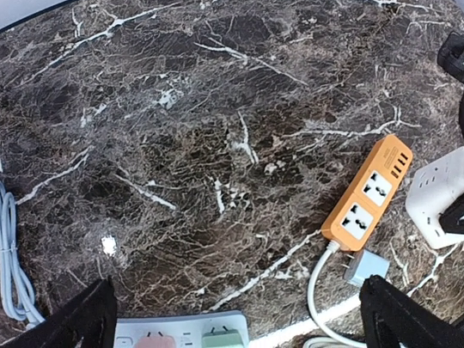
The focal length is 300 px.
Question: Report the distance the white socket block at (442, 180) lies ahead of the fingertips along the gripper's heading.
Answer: 9.3 cm

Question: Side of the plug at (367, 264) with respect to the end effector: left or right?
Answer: right

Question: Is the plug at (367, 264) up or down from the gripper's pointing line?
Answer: down

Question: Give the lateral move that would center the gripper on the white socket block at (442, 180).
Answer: right: 15.1 cm

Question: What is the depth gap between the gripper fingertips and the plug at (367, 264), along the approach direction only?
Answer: 15.8 cm

